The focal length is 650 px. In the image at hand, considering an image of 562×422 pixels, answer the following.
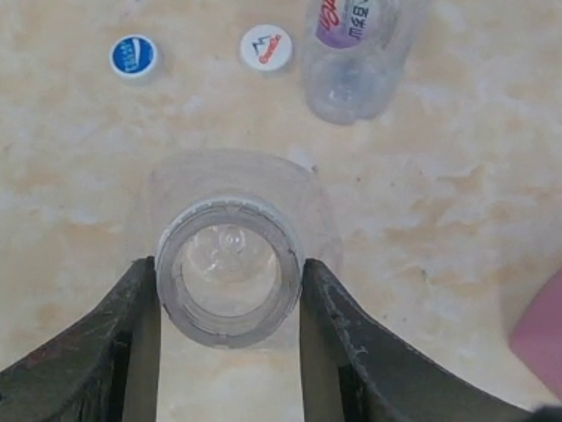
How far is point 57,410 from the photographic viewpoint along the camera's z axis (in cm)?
6.5

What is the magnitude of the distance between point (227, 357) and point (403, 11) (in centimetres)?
19.6

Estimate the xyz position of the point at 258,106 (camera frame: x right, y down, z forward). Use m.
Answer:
(-0.014, -0.063, 0.385)

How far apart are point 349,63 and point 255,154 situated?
0.090 meters

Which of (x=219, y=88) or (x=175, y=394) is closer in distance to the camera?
(x=175, y=394)

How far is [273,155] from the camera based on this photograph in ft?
1.232

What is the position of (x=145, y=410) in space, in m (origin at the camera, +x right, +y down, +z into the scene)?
(-0.024, 0.034, 0.112)

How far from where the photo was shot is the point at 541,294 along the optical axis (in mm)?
355

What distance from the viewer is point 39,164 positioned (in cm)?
37.2

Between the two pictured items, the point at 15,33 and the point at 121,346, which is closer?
the point at 121,346

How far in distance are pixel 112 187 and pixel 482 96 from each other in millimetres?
226

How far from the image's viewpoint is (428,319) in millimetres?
353

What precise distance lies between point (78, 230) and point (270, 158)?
0.117 meters

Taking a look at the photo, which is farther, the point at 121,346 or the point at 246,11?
the point at 246,11

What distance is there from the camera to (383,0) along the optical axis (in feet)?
0.843

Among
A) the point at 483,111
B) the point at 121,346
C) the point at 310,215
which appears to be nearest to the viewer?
the point at 121,346

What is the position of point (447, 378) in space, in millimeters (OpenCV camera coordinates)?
(22, 22, 86)

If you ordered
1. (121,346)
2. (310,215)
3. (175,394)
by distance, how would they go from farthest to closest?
(310,215) > (175,394) > (121,346)

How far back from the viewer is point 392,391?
0.078 metres

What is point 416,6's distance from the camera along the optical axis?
0.882 feet

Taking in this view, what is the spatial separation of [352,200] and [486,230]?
7.6 centimetres

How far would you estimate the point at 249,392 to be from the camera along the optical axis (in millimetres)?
341

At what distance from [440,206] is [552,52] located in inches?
4.90
